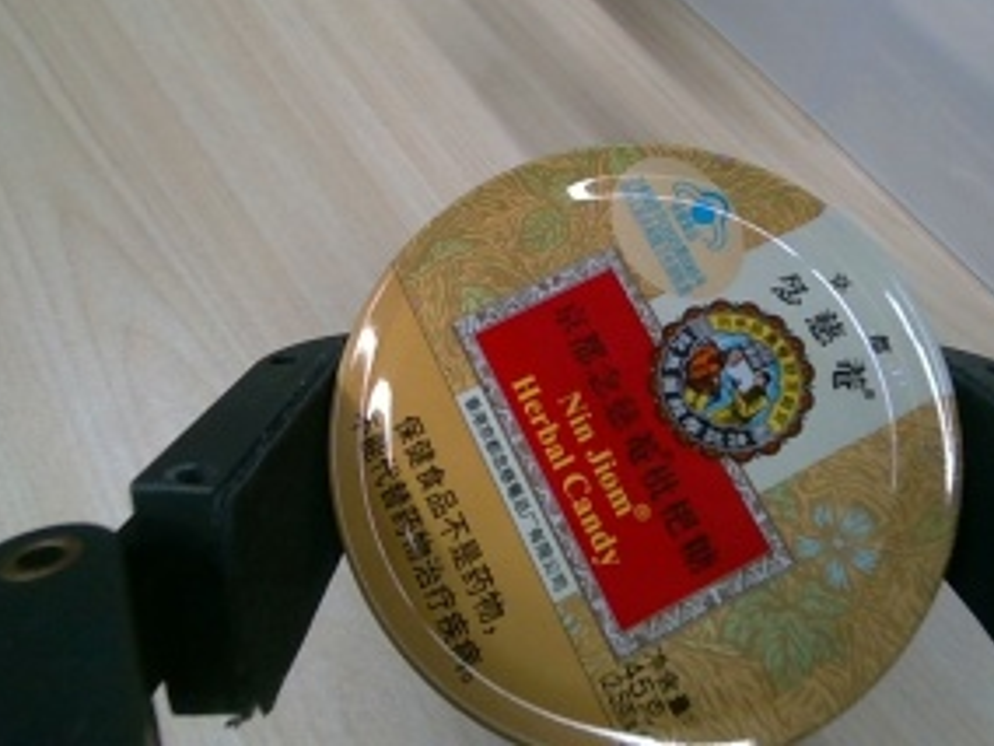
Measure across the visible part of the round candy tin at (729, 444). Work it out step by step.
Real size ≈ 5.9 cm
Opposite edges: (334, 444), (953, 444)
Size in pixels = 953 - 334 = 619 px
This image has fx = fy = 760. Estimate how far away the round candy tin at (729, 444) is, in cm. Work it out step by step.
Depth = focal length × real size / size in pixels = 760 × 5.9 / 619 = 7.2 cm
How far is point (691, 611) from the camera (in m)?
0.068
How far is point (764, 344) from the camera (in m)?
0.075
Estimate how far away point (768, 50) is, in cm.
20.1
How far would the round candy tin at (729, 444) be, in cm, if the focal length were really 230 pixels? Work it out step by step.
Depth = focal length × real size / size in pixels = 230 × 5.9 / 619 = 2.2 cm
